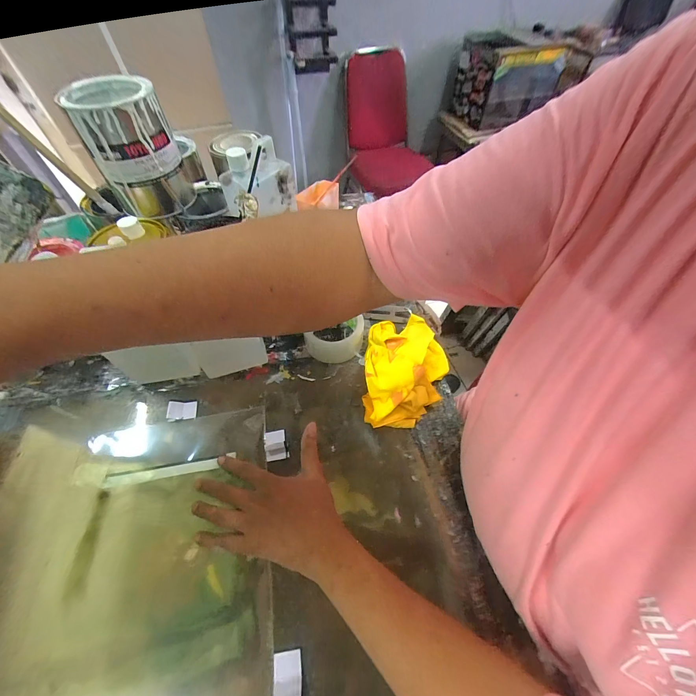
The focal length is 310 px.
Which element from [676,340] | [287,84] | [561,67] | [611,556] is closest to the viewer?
[676,340]

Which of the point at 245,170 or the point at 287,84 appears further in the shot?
the point at 287,84

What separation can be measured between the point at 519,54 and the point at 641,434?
2.341 meters

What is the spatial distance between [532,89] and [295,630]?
2723mm

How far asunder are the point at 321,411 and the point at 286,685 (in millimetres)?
277

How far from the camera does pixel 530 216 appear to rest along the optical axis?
0.198m

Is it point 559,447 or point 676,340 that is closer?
point 676,340

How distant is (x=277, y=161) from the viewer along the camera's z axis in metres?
0.455

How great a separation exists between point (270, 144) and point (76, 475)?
1.714 ft

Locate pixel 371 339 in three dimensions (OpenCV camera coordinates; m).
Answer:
(0.037, -0.014, 0.497)

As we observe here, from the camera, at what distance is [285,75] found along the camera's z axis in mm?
1235

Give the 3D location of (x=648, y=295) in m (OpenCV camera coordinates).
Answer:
(0.167, -0.029, 0.171)

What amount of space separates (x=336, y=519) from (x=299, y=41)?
156.9 cm

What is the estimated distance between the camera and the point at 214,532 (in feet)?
1.163

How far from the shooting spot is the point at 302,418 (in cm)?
44.6

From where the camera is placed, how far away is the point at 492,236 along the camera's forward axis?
20.9cm

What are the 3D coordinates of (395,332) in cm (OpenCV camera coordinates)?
(7.7, -2.6, 49.8)

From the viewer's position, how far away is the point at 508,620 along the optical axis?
1.042 feet

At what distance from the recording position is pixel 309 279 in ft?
0.674

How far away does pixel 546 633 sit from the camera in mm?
271

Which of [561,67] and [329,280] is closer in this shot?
[329,280]

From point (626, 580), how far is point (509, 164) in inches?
10.02

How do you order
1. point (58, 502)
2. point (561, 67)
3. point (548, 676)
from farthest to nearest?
point (561, 67) > point (58, 502) > point (548, 676)
